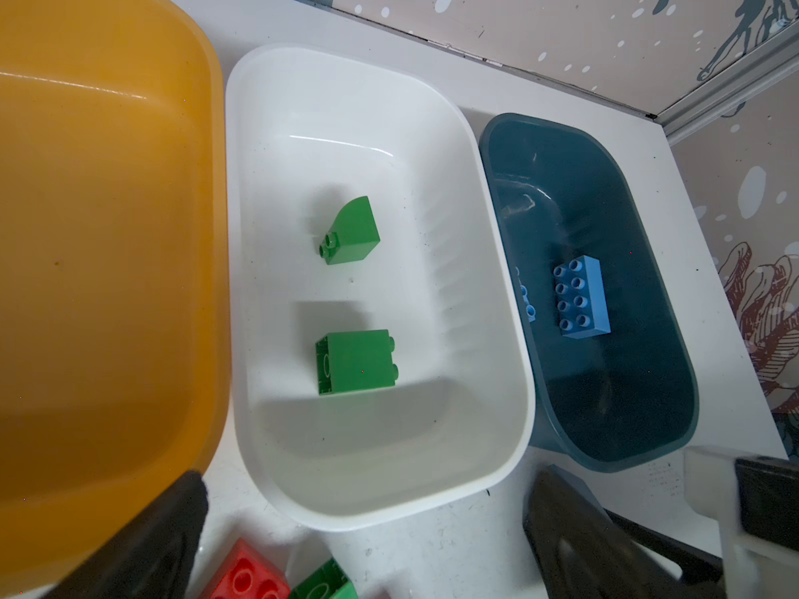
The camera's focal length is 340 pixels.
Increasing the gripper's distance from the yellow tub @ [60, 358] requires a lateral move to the right.
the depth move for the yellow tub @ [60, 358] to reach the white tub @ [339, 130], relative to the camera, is farther
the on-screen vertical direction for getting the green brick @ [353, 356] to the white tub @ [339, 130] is up
